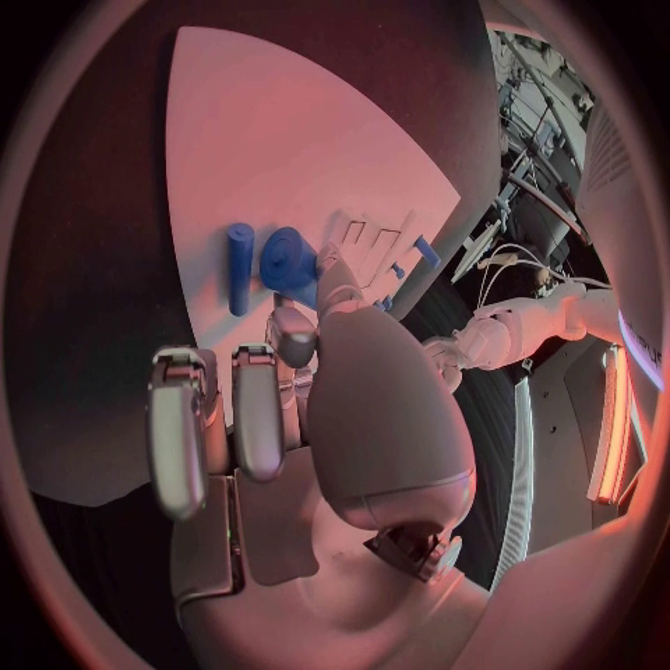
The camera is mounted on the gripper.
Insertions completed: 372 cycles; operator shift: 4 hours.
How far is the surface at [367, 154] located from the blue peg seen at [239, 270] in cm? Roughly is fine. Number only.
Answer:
10
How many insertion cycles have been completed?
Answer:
372 cycles
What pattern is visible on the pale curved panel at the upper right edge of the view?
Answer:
Rows of small slots
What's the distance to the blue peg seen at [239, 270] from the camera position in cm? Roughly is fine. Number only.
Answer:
9
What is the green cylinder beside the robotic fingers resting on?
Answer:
The cylinder is blue, on a pale board.
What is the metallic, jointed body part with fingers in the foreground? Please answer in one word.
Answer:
Hand
